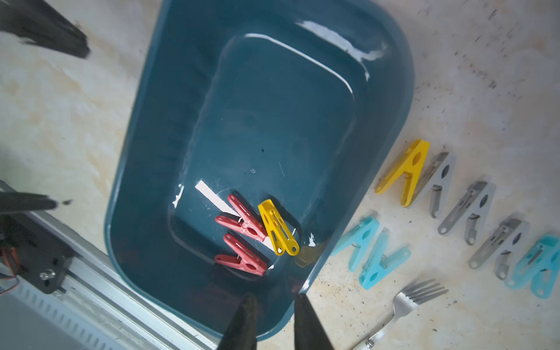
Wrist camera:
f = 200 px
| claw tip to the red clothespin at pixel 248,263 distance | 0.12 meters |
| depth reading for the fork at pixel 423,292 | 0.20 meters |
| left-right and up-down from the gripper's centerline to the yellow clothespin at pixel 409,165 | right 0.12 meters / up 0.02 meters |
| axial distance tip to the light blue clothespin at pixel 360,235 | 0.09 meters |
| the yellow clothespin at pixel 409,165 along-axis offset from the gripper tips | 0.10 meters |
